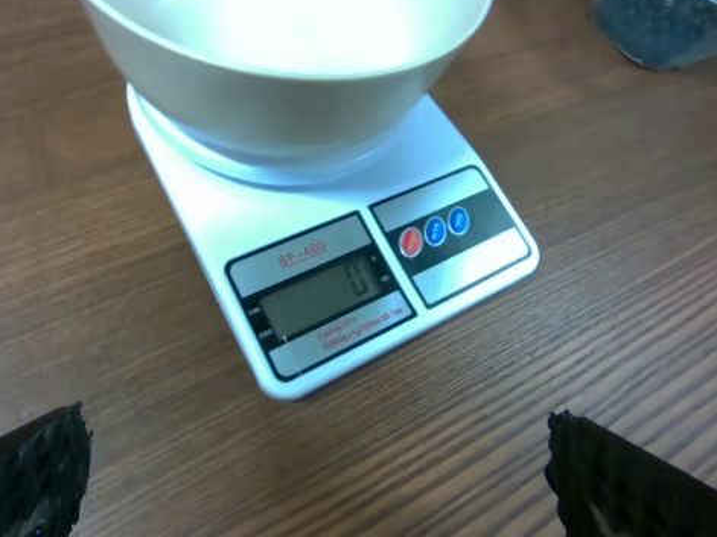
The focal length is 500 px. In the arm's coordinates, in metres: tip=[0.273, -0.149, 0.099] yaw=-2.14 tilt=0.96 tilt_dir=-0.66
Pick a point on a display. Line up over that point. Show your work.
Display: pixel (326, 292)
Where the gripper would land: (285, 486)
Offset right in the picture ≈ 0.012 m
Offset up in the picture ≈ 0.075 m
Picture right, in the arm's axes = (cos(yaw), sin(yaw)) = (cos(-2.14), sin(-2.14)) = (-0.539, -0.842)
Picture up, in the arm's axes = (-sin(yaw), cos(yaw)) = (0.842, -0.539)
Move = offset right × picture right + offset up × picture up = 0.012 × (-0.539, -0.842) + 0.075 × (0.842, -0.539) = (0.057, -0.051) m
New position = tip + move = (0.273, -0.149) + (0.057, -0.051) = (0.330, -0.200) m
Length of the move = √(0.057² + (-0.051)²) = 0.076 m
Lined up before the move (within 0.02 m)? 0.076 ≥ 0.02, so no
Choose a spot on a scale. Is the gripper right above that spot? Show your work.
Scale: pixel (347, 260)
Where the gripper would land: (285, 486)
Offset right in the picture ≈ 0.021 m
Offset up in the picture ≈ 0.091 m
Picture right, in the arm's axes = (cos(yaw), sin(yaw)) = (cos(-2.14), sin(-2.14)) = (-0.539, -0.842)
Picture up, in the arm's axes = (-sin(yaw), cos(yaw)) = (0.842, -0.539)
Move = offset right × picture right + offset up × picture up = 0.021 × (-0.539, -0.842) + 0.091 × (0.842, -0.539) = (0.065, -0.067) m
New position = tip + move = (0.273, -0.149) + (0.065, -0.067) = (0.338, -0.216) m
Length of the move = √(0.065² + (-0.067)²) = 0.093 m
Lined up (within 0.02 m)? 0.093 ≥ 0.02, so no
